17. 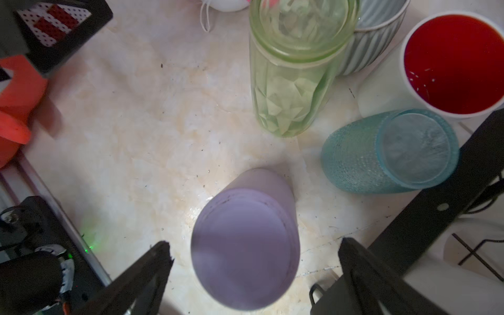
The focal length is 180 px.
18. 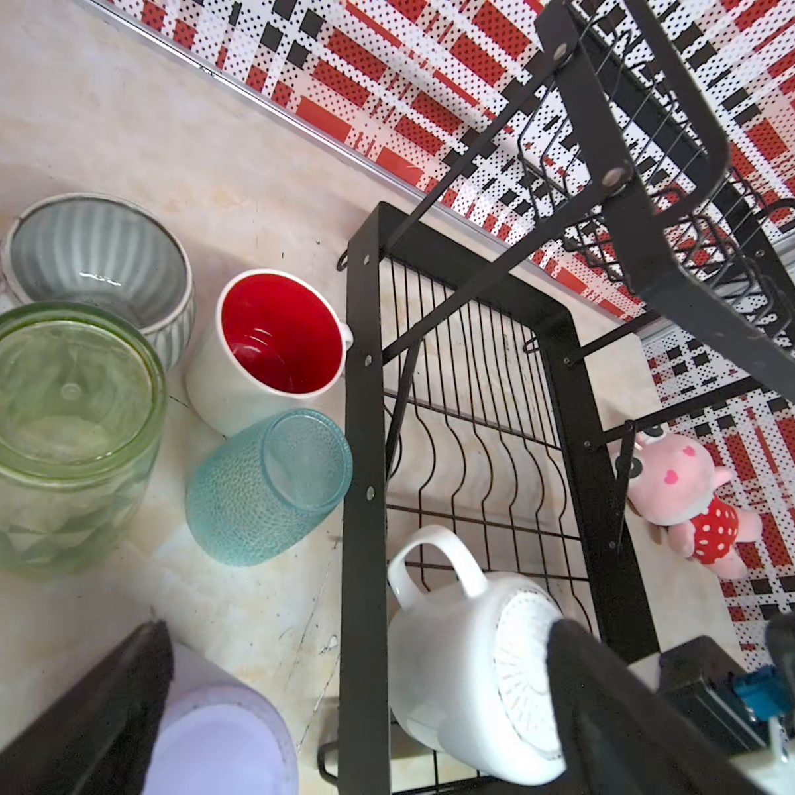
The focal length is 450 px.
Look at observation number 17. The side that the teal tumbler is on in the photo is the right.
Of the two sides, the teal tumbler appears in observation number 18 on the left.
